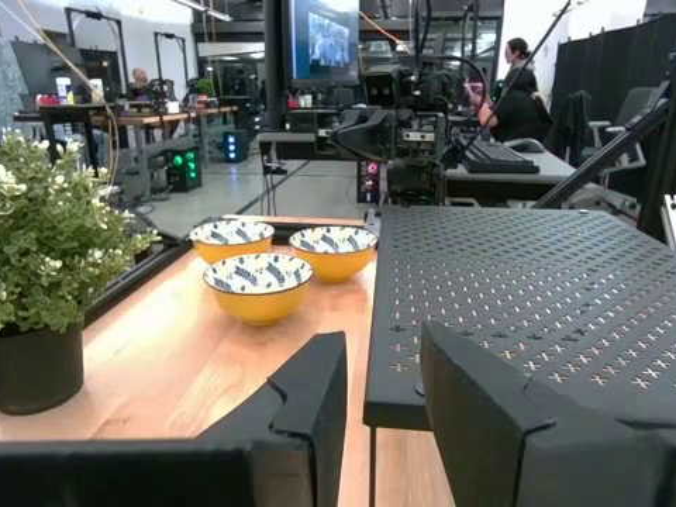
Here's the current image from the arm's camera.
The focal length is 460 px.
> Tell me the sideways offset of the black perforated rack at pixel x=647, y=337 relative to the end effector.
14.4 centimeters right.
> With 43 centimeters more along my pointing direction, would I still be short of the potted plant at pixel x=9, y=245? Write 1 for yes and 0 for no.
0
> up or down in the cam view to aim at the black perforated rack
Down.
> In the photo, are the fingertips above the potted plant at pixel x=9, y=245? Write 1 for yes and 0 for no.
0.
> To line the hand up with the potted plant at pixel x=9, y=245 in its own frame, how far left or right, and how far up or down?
22.0 centimeters left; 3.6 centimeters down.
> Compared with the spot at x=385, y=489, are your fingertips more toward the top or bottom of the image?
Top.
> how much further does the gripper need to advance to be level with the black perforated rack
About 10.1 centimeters.
